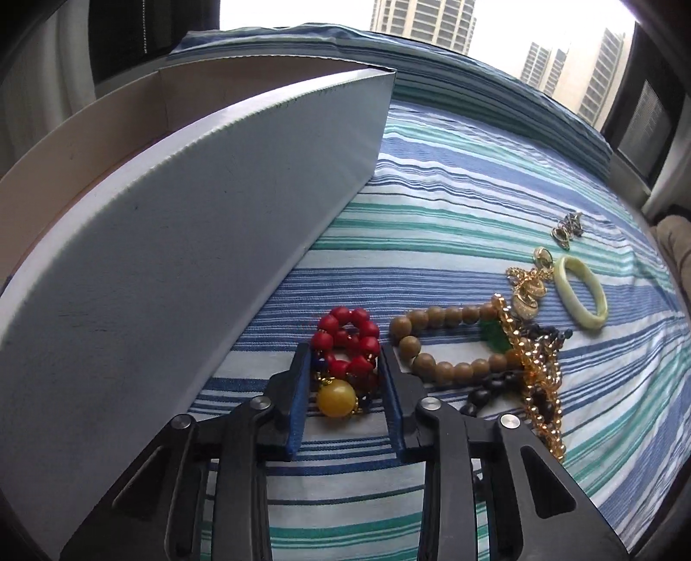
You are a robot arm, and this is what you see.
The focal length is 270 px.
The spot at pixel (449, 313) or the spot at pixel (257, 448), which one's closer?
The spot at pixel (257, 448)
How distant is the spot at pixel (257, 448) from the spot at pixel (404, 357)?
8.6 cm
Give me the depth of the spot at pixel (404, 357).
12.8 cm
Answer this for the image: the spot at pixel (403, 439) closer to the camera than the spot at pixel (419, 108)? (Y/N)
Y
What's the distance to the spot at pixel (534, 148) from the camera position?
40.9 cm
